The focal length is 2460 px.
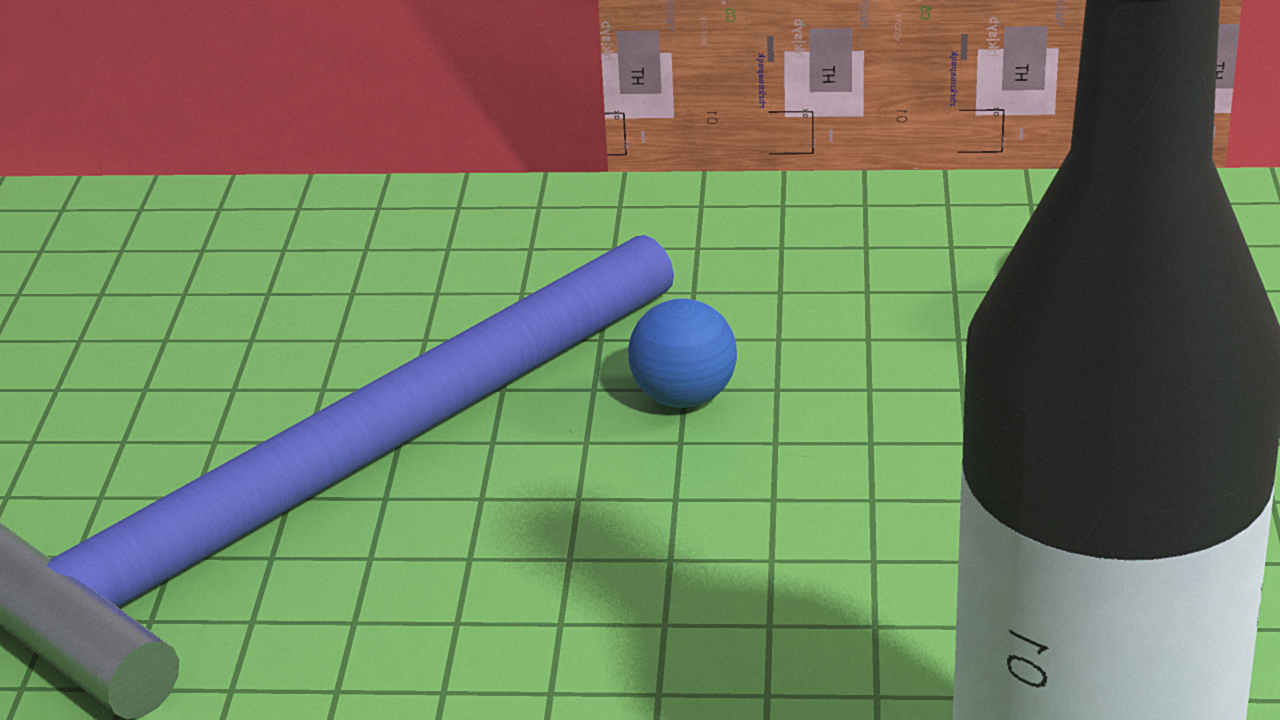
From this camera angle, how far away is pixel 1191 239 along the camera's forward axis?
1.811 ft

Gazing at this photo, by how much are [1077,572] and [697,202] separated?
18.42 inches

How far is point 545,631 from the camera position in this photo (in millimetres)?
800

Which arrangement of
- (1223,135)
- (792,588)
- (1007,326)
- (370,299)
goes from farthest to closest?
1. (1223,135)
2. (370,299)
3. (792,588)
4. (1007,326)

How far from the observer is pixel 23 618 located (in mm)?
786

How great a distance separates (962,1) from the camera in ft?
6.995

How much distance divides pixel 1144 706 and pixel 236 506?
349 millimetres

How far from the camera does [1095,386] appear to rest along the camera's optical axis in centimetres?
55.9

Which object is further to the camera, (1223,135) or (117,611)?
(1223,135)

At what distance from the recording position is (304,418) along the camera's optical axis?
2.982ft

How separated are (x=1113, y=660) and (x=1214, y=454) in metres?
0.062

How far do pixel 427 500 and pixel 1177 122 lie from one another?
38.9cm

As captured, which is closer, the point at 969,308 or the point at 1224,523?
the point at 1224,523

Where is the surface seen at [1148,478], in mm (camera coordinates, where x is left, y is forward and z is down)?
(-117, 565, 27)

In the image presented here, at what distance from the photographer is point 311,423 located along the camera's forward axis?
2.824 feet

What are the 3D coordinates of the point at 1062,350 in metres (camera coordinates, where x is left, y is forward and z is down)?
(-0.096, 0.562, -0.002)

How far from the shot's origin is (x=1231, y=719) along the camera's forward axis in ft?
2.044

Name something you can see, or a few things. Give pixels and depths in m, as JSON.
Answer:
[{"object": "hammer", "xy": [284, 476], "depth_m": 0.845}]
